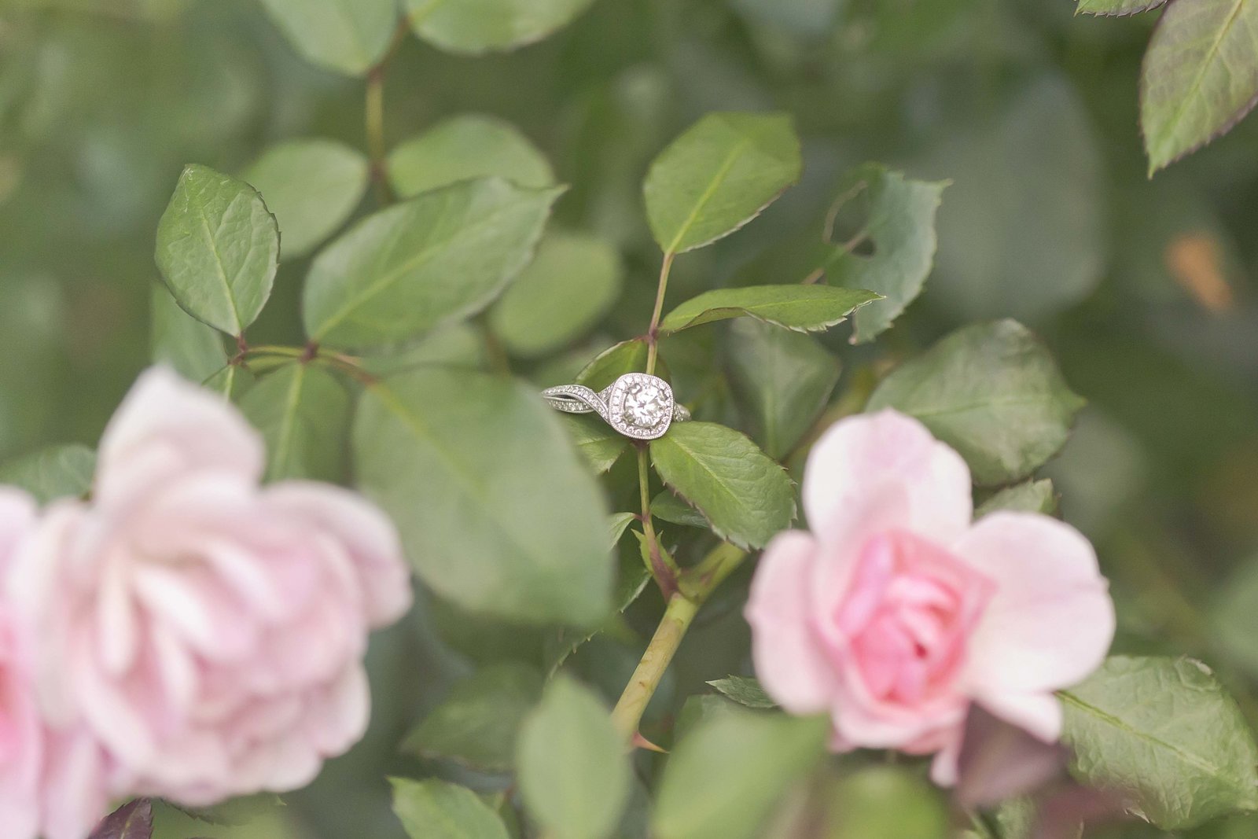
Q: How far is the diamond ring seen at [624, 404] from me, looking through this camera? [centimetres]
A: 20.4
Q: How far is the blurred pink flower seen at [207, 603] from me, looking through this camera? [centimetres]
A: 15.2
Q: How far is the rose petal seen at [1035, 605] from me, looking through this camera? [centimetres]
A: 17.2
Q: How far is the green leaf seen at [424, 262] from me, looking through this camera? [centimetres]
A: 18.4
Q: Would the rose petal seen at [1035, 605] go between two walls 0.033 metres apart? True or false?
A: True.
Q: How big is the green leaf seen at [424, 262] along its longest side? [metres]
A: 0.038
